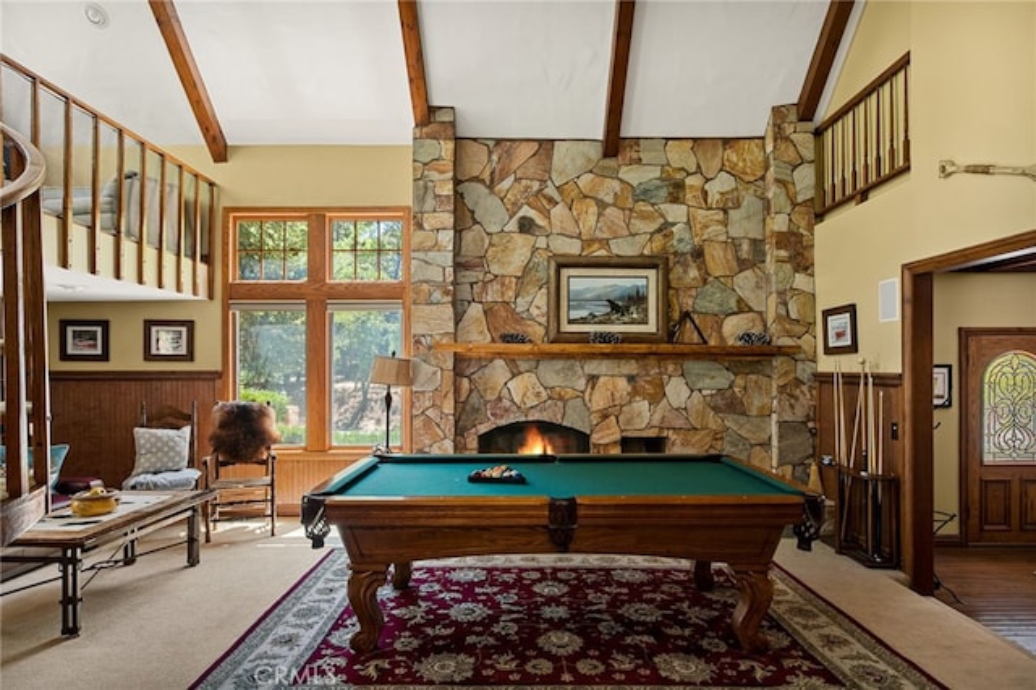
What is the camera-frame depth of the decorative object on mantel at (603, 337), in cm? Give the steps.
Opposite edges: (588, 337), (622, 338)
True span parallel to the image plane ~ 29.8 cm
Span in pixels = sqrt((622 - 588)**2 + (338 - 337)**2) = 34 px
Focal length ~ 650 px
Distance = focal length * true span / span in pixels = 650 * 29.8 / 34 = 569.7 cm
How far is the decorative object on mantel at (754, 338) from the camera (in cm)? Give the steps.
Opposite edges: (737, 338), (771, 338)
True span parallel to the image plane ~ 30.4 cm
Span in pixels = 771 - 737 = 34 px
Distance = focal length * true span / span in pixels = 650 * 30.4 / 34 = 581.2 cm
